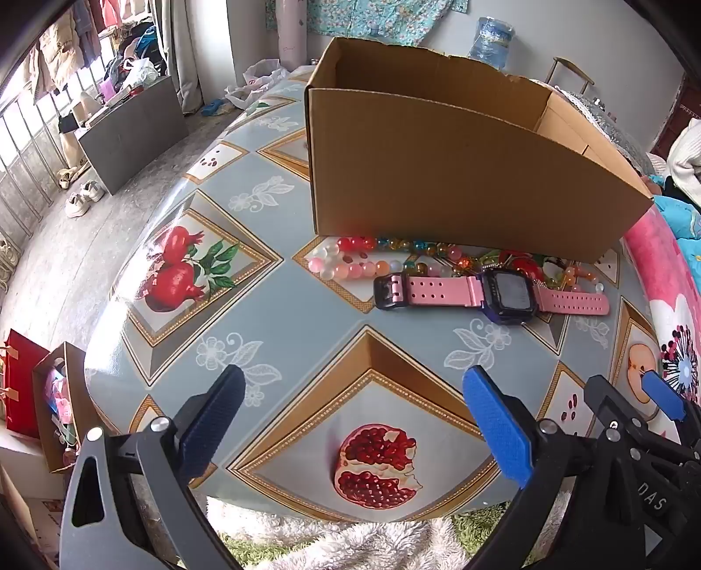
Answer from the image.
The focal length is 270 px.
### How far apart are pixel (265, 119) and pixel (514, 101) in real space, point to point? Answer in millimeters.
359 mm

### For my depth test, please say which of pixel (189, 142) and pixel (384, 356) is the farther object.
Pixel (189, 142)

### how far is pixel (470, 238) from pixel (510, 373) in real life
Answer in millimeters.
117 mm

### How far would I have to move to get from pixel (316, 270) to pixel (384, 356) in a straight line? Answer in millimeters.
74 mm

